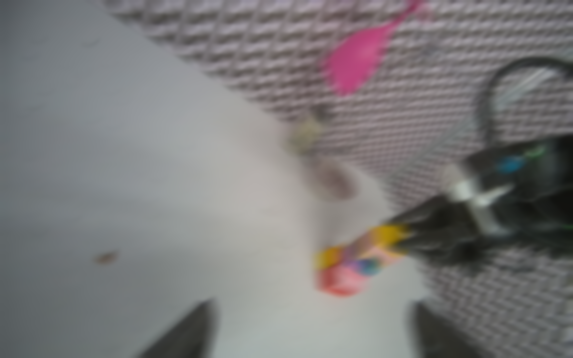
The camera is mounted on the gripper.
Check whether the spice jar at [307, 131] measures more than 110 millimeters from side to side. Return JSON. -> {"estimate": false}
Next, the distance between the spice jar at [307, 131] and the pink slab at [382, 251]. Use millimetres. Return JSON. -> {"estimate_mm": 284}
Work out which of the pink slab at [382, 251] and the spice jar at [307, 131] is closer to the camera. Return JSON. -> {"estimate": "pink slab"}
